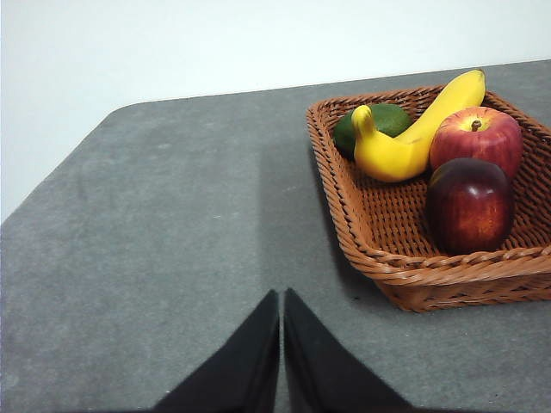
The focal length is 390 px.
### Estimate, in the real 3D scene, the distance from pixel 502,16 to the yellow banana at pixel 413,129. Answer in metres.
0.443 metres.

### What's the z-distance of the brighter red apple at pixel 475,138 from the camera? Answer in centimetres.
30.4 centimetres.

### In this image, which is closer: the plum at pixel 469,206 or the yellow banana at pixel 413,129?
The plum.

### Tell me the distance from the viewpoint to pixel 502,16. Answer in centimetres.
65.3 centimetres.

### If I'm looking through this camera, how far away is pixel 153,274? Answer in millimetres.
313 millimetres.

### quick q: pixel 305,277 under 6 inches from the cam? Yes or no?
No.

